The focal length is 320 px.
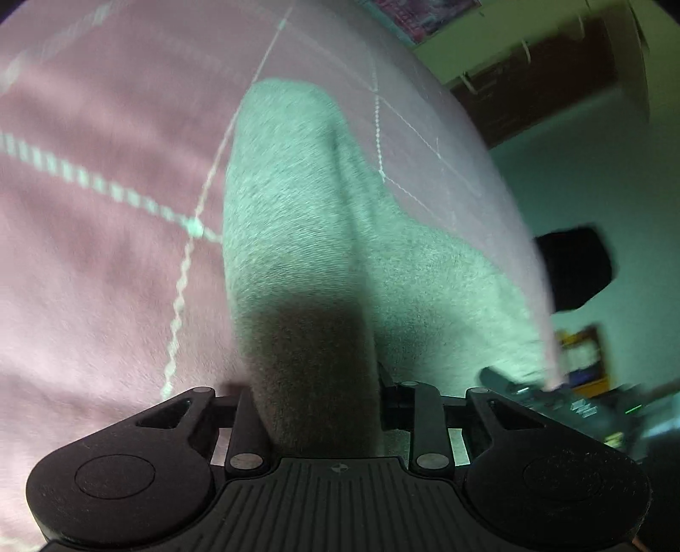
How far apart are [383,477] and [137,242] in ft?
0.362

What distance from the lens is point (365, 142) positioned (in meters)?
0.256

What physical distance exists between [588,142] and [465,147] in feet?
8.506

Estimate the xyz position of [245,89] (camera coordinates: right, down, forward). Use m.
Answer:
(-0.063, -0.129, 0.168)

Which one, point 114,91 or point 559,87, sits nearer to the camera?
point 114,91

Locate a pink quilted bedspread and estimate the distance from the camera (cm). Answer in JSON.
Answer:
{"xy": [93, 178], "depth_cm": 8.7}

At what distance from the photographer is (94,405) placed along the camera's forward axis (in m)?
0.070

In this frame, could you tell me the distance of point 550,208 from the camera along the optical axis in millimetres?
2263

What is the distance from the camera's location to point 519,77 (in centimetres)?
184.6

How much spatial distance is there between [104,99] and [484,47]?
209.2 cm

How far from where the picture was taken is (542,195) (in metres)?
2.326

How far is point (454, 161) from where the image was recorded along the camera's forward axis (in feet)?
1.607

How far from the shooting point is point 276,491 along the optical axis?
0.162ft

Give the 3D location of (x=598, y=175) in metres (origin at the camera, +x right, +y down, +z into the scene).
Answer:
(2.268, -0.984, 1.921)

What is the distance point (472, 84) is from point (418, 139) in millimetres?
2336

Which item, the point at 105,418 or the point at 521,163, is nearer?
the point at 105,418

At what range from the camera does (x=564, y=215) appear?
2.160 m

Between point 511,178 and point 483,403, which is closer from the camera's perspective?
point 483,403

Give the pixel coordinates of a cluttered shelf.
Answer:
(582, 356)
